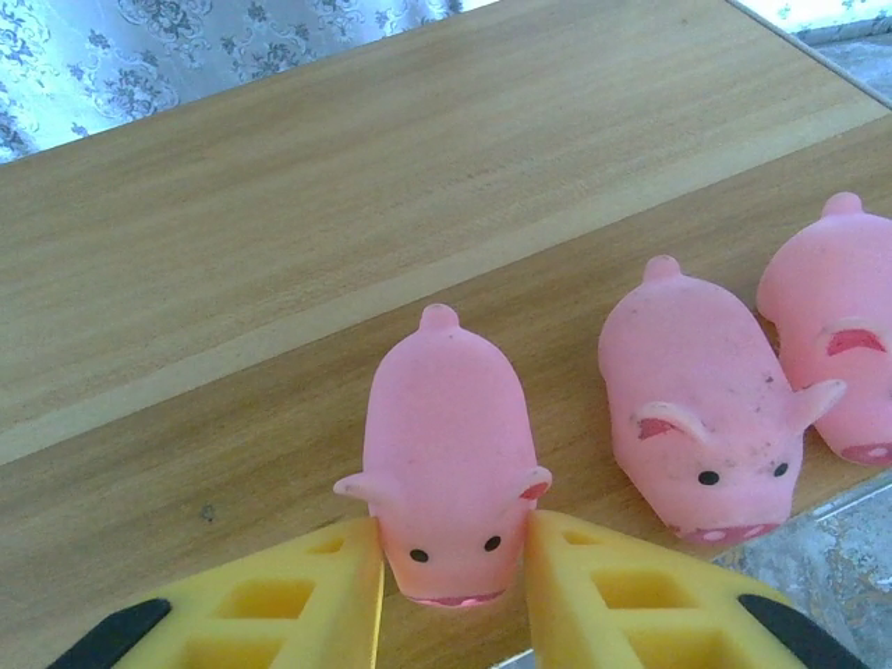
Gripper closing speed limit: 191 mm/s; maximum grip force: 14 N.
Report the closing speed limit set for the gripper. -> 191 mm/s
Fingertips to the pink pig near [446, 439]: how far? Roughly is fine. -> about 2 centimeters
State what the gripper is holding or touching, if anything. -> The gripper's fingers are closed around the head of a pink toy pig.
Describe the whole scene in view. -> Three pink toy pigs sit near the edge of a wooden surface, with one between a pair of yellow gripper fingers and the other two to its right. Pale fabric with a grey floral pattern is visible behind the surface.
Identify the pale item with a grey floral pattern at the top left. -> Patterned fabric, possibly a curtain
